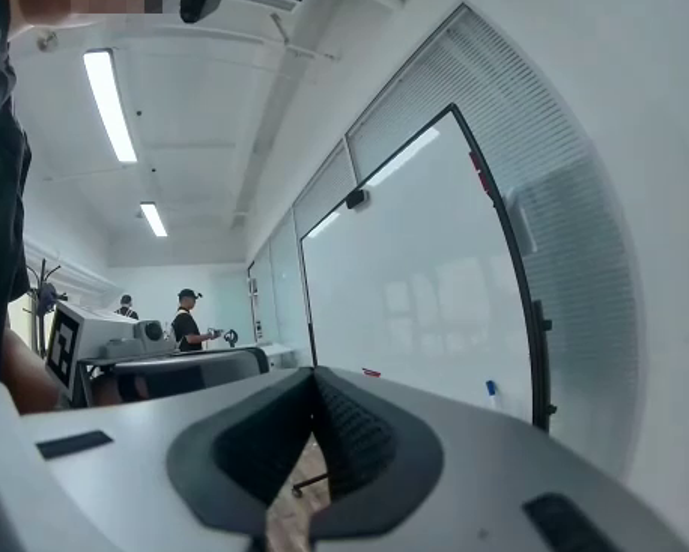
Tell which is farther away: the spot at pixel (336, 50) or the spot at pixel (107, 295).
Answer: The spot at pixel (107, 295) is the more distant one.
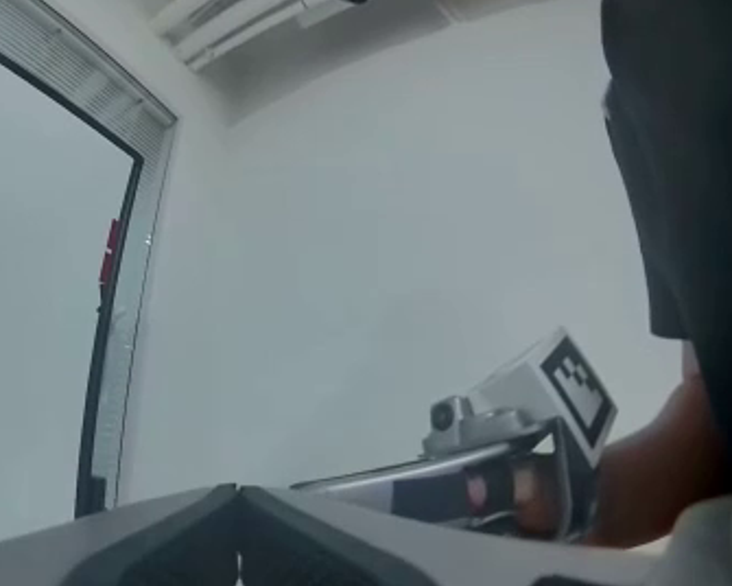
Tell which is farther away: the spot at pixel (307, 79) or the spot at pixel (315, 147).
Answer: The spot at pixel (307, 79) is the more distant one.
